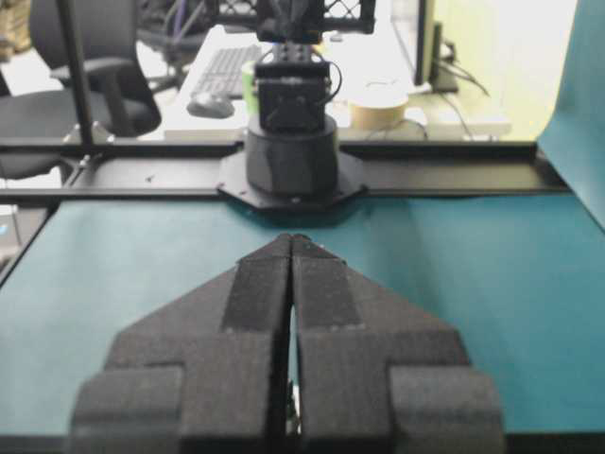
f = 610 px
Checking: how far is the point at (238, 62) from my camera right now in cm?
125.0
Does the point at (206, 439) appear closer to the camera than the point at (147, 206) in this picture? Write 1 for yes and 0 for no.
1
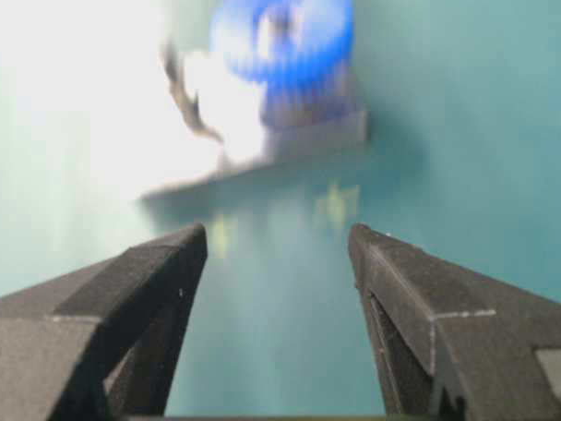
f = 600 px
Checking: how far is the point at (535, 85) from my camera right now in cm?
37.7
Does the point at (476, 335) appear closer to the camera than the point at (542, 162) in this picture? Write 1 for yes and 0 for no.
1
